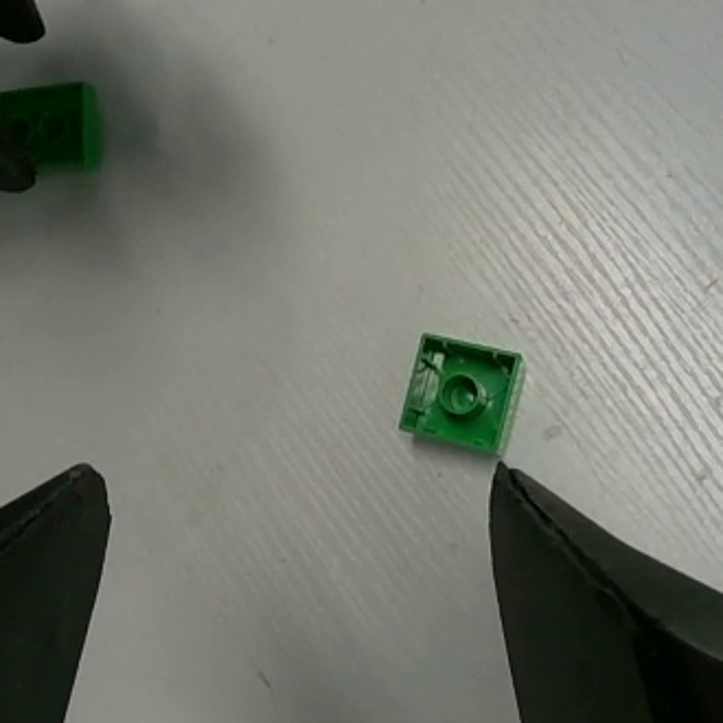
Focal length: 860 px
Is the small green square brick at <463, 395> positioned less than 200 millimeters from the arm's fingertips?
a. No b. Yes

b.

